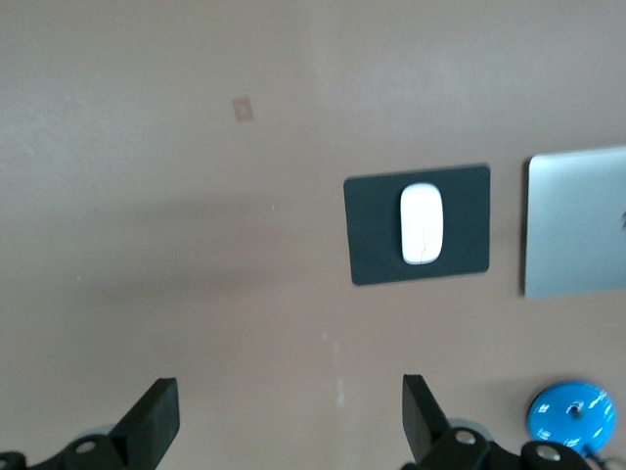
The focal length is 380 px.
The horizontal offset in the image from the tool tip to the mouse at (421,223) is 15.7 cm right.
The up/down move of the end effector in its own frame that lines it up with the mouse at (421,223) is 5.1 cm up.
Looking down the gripper's axis, the fingertips are behind the mouse at (421,223) by 37.5 cm.
